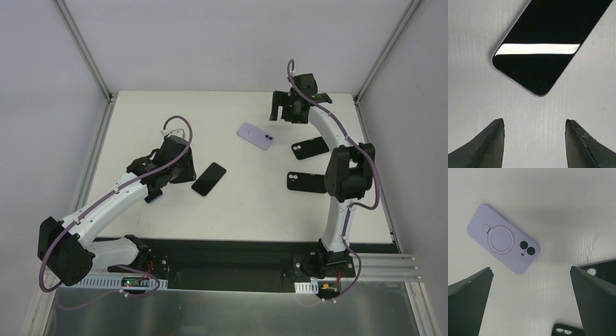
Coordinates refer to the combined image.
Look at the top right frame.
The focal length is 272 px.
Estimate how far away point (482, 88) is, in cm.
27.3
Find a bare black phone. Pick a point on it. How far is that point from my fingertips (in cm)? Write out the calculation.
Where the fingertips would meet: pixel (534, 124), depth ~ 14.9 cm
Bare black phone: pixel (555, 20), depth ~ 27.0 cm
Ahead = object depth - fingertip depth = 27.0 - 14.9 = 12.1 cm
Right of the fingertips ~ 2.0 cm
Down from the fingertips ~ -9.0 cm
Straight-line distance = sqrt(ahead**2 + right**2 + down**2) = sqrt(12.1**2 + 2.0**2 + (-9.0)**2) = 15.2 cm
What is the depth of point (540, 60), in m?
0.28
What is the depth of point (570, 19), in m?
0.27
